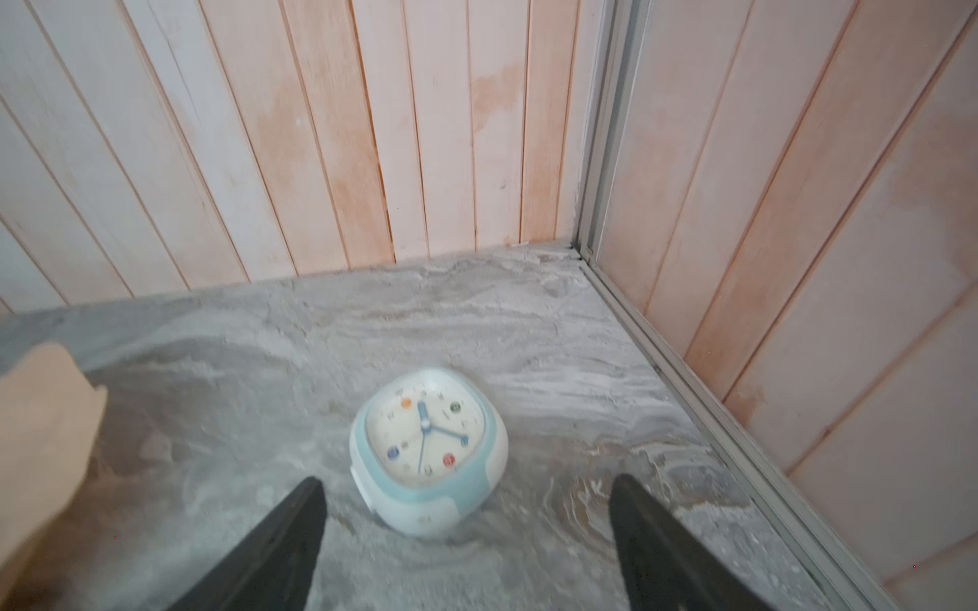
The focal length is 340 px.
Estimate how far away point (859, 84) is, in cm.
20.7
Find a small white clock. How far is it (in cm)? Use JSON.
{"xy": [429, 442], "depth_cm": 22.8}
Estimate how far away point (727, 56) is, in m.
0.281
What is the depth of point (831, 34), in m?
0.216
